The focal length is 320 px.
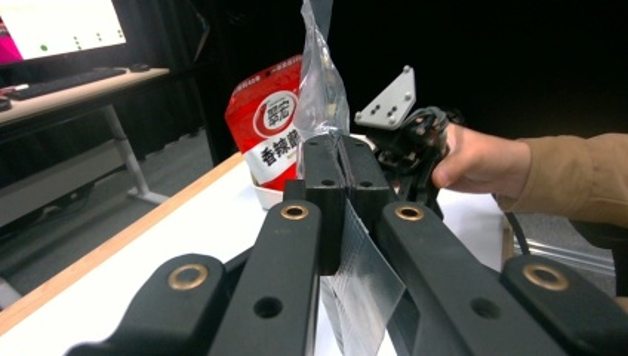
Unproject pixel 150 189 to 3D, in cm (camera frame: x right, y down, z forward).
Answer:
(-102.1, 6.6, 200.1)

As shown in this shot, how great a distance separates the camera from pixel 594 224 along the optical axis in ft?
1.37

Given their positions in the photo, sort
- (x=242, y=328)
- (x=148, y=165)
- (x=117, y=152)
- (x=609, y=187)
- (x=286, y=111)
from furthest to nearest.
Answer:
(x=148, y=165), (x=117, y=152), (x=286, y=111), (x=609, y=187), (x=242, y=328)

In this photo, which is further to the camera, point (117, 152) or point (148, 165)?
point (148, 165)

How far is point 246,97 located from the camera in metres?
0.43

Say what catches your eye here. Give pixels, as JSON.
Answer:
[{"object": "clear film", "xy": [326, 89]}]

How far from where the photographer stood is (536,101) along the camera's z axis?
0.72 metres

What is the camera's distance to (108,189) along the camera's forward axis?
6.766 feet

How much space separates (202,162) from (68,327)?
198.9 centimetres

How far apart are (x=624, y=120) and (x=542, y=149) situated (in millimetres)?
551

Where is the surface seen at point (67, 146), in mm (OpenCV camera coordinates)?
(-1402, -184, 1813)

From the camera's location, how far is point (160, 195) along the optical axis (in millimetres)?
1924

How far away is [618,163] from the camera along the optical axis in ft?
1.03

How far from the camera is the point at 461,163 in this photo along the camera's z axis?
0.30m

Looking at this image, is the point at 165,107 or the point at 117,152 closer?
the point at 117,152

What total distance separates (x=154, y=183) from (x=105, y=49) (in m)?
0.81

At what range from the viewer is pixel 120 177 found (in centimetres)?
219.8

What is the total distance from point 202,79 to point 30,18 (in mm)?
786
